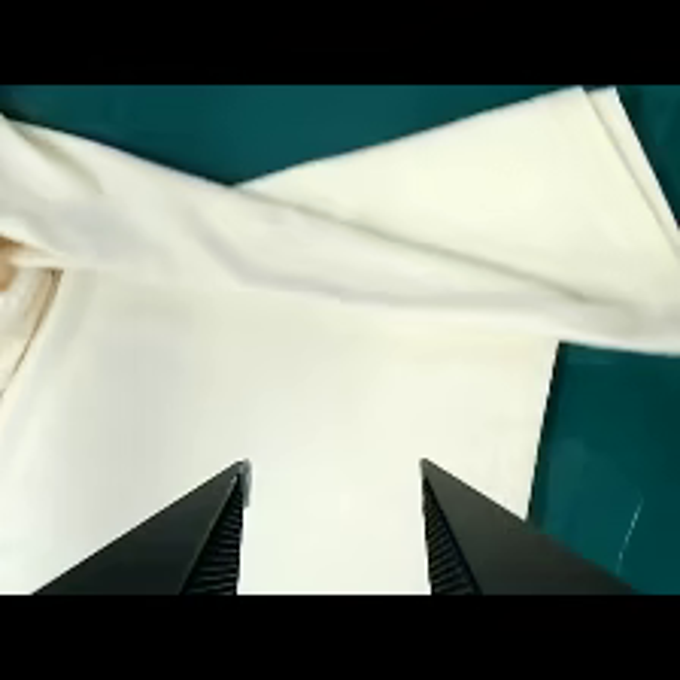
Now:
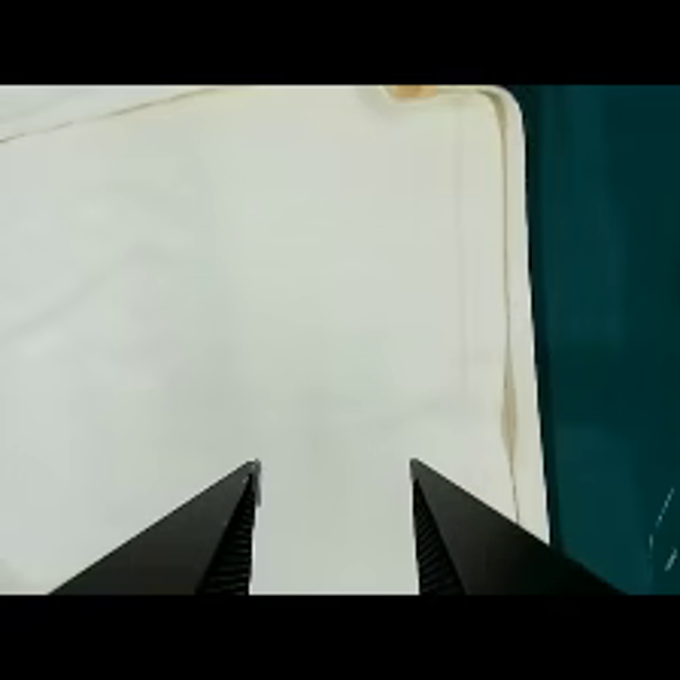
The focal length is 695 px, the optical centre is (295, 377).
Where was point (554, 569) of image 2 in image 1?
on the gripper
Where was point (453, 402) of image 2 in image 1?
out of view
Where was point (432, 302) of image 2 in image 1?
out of view
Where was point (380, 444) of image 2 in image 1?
out of view
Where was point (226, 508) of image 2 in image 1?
on the gripper
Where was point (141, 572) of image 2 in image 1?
on the gripper
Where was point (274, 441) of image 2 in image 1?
out of view
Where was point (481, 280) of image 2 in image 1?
out of view
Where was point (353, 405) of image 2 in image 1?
out of view
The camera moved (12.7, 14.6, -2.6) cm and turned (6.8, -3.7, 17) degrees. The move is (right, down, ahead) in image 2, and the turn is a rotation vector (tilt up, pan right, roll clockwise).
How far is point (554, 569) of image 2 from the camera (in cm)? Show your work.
In image 1: it moves with the camera, so can't triangulate
Depth by eye ~ 11.3 cm
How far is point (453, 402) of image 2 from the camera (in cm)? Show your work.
In image 1: out of view, so can't triangulate
Depth by eye ~ 30.0 cm
